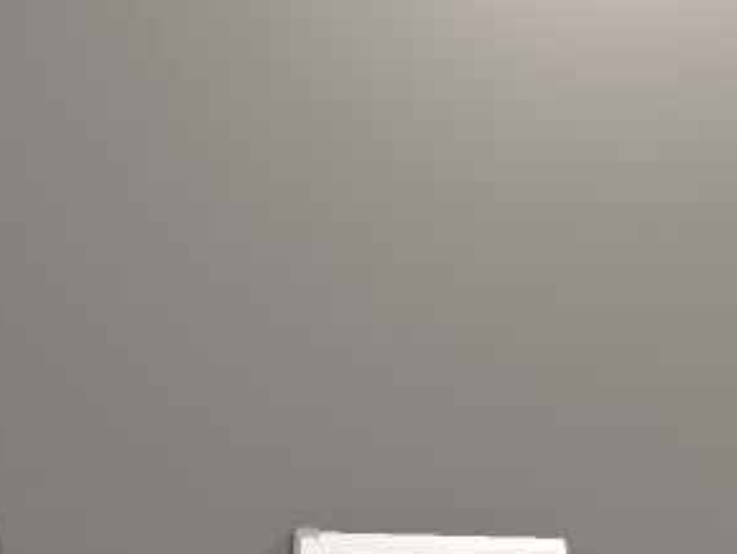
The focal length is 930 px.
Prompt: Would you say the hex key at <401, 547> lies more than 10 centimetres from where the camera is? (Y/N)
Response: Y

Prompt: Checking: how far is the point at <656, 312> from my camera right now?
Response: 16.3 centimetres

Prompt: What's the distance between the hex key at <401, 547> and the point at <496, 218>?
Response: 5.8 centimetres

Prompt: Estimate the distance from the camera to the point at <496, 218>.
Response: 15.8 centimetres

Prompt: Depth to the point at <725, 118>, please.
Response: 15.8 centimetres

